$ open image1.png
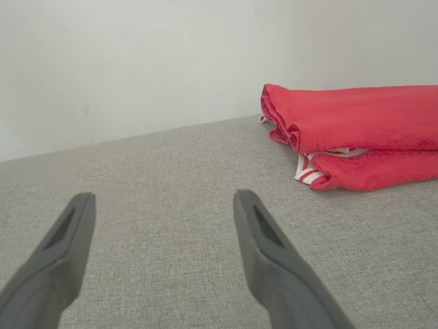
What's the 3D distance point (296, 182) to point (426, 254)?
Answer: 10.0 cm
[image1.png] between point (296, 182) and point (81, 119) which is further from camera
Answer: Point (81, 119)
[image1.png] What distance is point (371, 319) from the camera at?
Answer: 17.3 cm
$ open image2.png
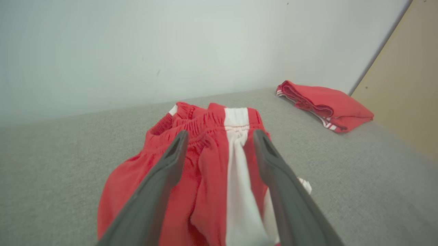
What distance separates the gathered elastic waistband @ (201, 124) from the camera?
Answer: 12.1 cm
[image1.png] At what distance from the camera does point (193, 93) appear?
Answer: 56.3 cm
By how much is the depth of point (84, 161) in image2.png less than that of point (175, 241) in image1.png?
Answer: 5.6 cm
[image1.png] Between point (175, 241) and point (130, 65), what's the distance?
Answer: 38.0 cm
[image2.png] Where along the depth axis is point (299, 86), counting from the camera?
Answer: 39.3 cm
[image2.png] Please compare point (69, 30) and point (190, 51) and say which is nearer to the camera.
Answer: Point (69, 30)
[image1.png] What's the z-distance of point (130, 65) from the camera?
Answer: 53.0 cm
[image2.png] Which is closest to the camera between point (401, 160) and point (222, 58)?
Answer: Point (401, 160)
